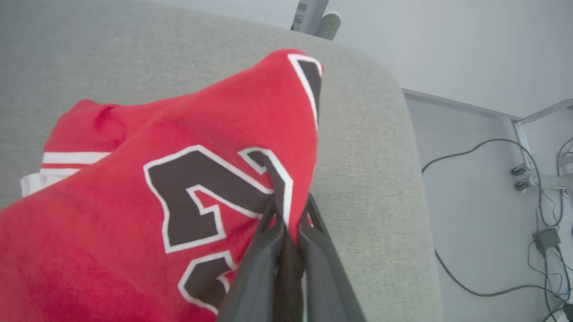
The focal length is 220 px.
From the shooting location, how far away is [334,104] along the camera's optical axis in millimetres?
279

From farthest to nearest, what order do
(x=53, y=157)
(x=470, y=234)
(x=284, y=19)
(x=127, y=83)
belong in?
(x=470, y=234) > (x=284, y=19) > (x=127, y=83) > (x=53, y=157)

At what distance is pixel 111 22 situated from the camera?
0.23 meters

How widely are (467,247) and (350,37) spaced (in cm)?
74.0

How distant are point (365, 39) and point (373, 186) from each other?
0.47m

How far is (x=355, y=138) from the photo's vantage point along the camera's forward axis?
0.877ft

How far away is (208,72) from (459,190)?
0.90 meters

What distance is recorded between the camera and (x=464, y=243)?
0.71m

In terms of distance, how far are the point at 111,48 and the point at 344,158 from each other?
26.8cm

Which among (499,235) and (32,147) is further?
(499,235)

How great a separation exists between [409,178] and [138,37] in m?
0.35

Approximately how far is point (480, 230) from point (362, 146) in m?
0.78

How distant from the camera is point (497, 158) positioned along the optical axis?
86.3cm

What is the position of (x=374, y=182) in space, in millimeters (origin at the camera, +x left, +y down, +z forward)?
(-100, 24, 252)

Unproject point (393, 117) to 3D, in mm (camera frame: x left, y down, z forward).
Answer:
(-150, -60, 310)

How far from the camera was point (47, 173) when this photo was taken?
0.15m

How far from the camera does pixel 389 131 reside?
0.29 metres

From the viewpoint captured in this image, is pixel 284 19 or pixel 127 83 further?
pixel 284 19

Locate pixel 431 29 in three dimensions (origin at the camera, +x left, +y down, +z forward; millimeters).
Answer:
(-348, -314, 524)

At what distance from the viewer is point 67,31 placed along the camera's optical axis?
0.21 m

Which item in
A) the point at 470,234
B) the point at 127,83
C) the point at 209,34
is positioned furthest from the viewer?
the point at 470,234

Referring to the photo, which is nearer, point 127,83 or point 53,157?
point 53,157

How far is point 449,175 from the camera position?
31.01 inches
